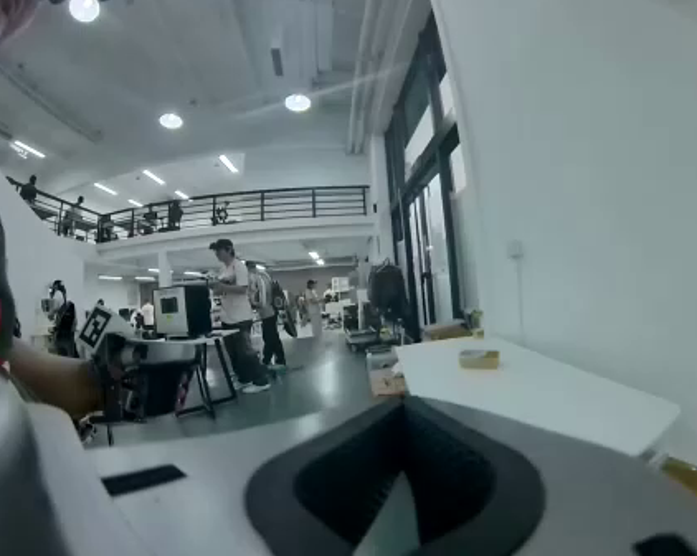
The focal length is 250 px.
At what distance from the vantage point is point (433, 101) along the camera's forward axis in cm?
243.5

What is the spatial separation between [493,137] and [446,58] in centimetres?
96.4

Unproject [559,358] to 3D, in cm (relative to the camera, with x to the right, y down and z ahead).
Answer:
(88.0, 36.3, 79.8)

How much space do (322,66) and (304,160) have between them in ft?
7.791

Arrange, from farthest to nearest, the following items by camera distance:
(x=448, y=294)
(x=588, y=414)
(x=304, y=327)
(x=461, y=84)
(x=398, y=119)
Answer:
(x=304, y=327), (x=398, y=119), (x=448, y=294), (x=461, y=84), (x=588, y=414)

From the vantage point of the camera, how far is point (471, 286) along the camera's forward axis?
7.171 ft

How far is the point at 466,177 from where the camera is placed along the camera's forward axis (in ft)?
4.677

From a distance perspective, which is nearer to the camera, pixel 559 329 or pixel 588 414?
pixel 588 414

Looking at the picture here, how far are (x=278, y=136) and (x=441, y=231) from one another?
5182 millimetres

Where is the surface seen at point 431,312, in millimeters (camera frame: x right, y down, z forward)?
(1101, 474, 3184)

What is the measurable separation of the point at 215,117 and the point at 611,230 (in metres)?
7.056

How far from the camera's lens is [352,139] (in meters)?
5.484

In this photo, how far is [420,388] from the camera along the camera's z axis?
77.6 centimetres

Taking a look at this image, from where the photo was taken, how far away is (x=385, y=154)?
509.4 centimetres

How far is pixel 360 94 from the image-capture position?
4017 mm

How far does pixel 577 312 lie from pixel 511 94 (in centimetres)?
110.4

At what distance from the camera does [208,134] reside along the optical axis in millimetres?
5437

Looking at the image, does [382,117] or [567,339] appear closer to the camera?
[567,339]

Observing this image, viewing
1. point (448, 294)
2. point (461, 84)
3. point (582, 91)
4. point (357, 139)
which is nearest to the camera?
point (582, 91)

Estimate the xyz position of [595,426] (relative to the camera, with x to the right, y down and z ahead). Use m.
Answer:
(0.534, 0.353, 0.340)

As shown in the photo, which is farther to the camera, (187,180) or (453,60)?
(187,180)

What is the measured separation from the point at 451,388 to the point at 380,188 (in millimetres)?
4926

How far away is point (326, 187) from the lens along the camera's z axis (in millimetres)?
5885
